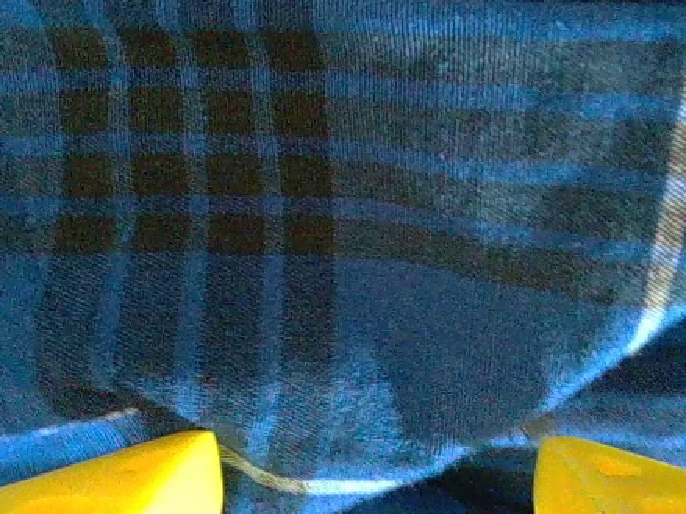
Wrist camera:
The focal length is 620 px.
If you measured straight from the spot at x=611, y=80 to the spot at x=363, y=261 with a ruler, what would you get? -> ~0.040 m
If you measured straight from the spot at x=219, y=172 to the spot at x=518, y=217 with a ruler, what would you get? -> ~0.042 m
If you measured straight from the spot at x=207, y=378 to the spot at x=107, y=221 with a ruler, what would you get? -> ~0.028 m
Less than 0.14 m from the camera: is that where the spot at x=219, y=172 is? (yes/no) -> Yes.
